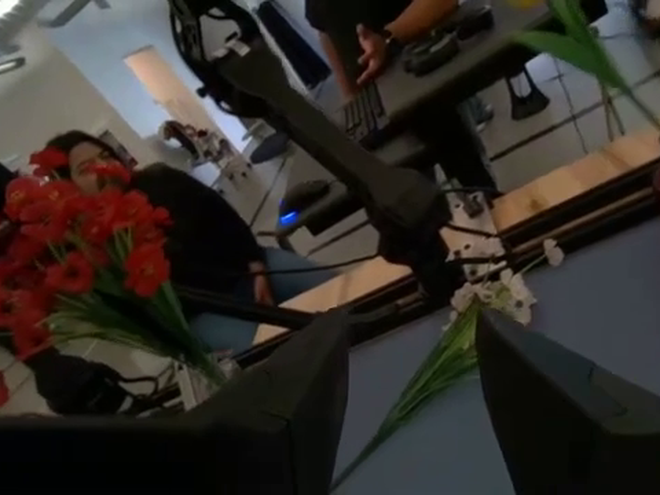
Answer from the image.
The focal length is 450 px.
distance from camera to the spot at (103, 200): 14.8 in
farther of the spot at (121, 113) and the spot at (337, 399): the spot at (121, 113)
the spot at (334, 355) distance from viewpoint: 3.4 in
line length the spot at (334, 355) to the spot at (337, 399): 0.4 in
